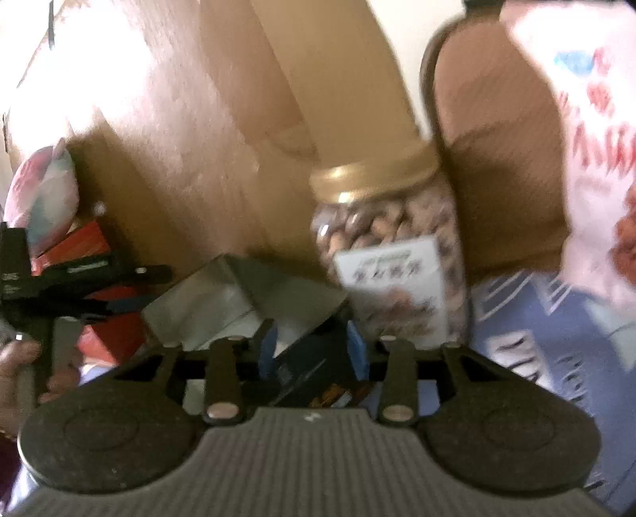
<question>What's the z-distance of point [474, 49] from the camera?
a. 0.163 m
b. 0.102 m</question>
<answer>a. 0.163 m</answer>
<question>What's the range from the camera to point [372, 170]?
a. 0.080 m
b. 0.120 m
c. 0.270 m
d. 0.180 m</question>
<answer>d. 0.180 m</answer>
<question>Is distance camera to point [236, 169] smaller than 0.7 m?
a. No
b. Yes</question>
<answer>b. Yes</answer>
<question>Report the depth value at point [217, 111].
a. 0.086 m
b. 0.150 m
c. 0.264 m
d. 0.464 m</question>
<answer>c. 0.264 m</answer>
